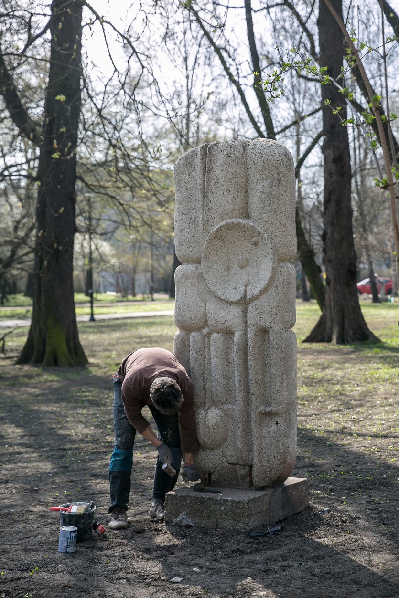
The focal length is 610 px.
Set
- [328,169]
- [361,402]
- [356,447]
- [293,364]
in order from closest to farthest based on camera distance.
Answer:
1. [293,364]
2. [356,447]
3. [361,402]
4. [328,169]

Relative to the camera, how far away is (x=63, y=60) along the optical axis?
1193cm

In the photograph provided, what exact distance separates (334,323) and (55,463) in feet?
32.1

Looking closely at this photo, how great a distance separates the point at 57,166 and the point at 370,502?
32.9 feet

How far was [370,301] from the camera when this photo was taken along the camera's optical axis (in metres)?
39.1

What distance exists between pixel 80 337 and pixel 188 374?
15.6 metres

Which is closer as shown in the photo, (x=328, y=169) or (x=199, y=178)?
(x=199, y=178)

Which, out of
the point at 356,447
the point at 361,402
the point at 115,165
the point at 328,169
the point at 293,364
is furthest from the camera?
the point at 328,169

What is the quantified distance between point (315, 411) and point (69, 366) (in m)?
6.57

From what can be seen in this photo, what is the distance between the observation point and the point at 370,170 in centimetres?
2990

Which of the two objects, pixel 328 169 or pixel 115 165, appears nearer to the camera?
pixel 115 165

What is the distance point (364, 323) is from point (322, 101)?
17.5 feet

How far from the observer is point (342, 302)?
47.9 ft

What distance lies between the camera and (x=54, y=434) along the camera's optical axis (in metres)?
7.78

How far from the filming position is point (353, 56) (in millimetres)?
3727

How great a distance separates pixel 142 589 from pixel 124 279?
229 ft

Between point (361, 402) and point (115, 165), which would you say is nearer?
point (361, 402)

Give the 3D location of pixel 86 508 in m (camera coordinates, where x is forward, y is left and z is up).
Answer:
(4.51, 0.83, -1.54)

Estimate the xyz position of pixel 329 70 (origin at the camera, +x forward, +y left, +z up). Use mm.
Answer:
(13412, -2847, 4986)

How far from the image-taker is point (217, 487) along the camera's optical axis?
4.90m

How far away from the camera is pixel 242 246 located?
15.9 ft

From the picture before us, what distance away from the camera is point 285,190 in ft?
15.4

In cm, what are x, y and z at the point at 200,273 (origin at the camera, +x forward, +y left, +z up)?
(505, -1, 21)
